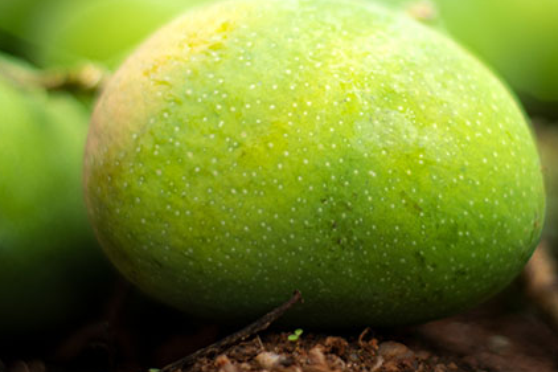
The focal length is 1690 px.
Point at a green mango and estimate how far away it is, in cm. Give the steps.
Position in the image: (311, 164)
Endpoints: (89, 140), (541, 188)
Span in the image = √((541 - 89)² + (188 - 140)²) = 455 px
Real span ≈ 8.8 cm
Depth = focal length · real span / span in the image = 1690 · 8.8 / 455 = 32.7 cm
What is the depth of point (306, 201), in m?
0.320
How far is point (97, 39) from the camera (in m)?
0.468
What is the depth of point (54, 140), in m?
0.373
